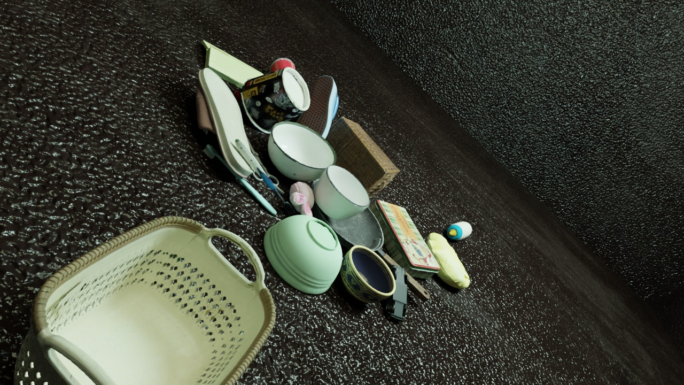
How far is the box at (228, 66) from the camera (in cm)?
123.9
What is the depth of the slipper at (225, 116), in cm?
95.7
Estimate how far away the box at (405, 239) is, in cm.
118.1
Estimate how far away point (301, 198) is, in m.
0.946
